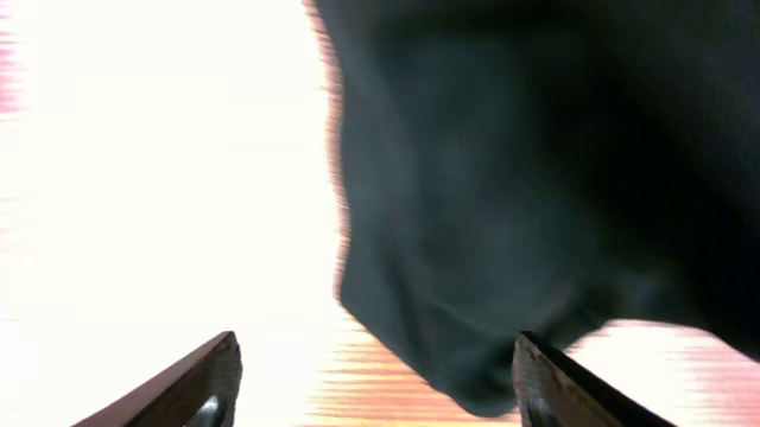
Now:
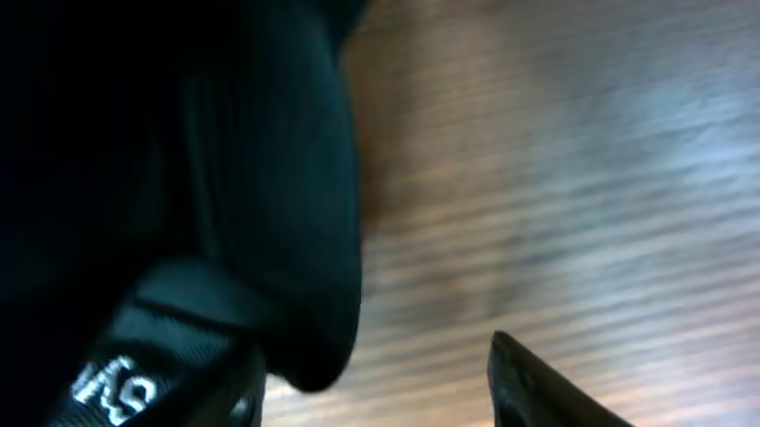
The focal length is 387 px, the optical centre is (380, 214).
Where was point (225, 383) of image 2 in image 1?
on the gripper
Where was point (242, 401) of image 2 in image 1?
on the gripper
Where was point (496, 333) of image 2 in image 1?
on the gripper
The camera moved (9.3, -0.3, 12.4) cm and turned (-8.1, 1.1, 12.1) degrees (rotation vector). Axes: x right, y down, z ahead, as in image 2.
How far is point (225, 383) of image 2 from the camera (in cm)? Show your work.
Same point in image 1: it moves with the camera, so can't triangulate
Estimated depth ~ 7.1 cm
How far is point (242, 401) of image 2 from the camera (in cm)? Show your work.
Same point in image 1: it moves with the camera, so can't triangulate
Estimated depth ~ 8.0 cm
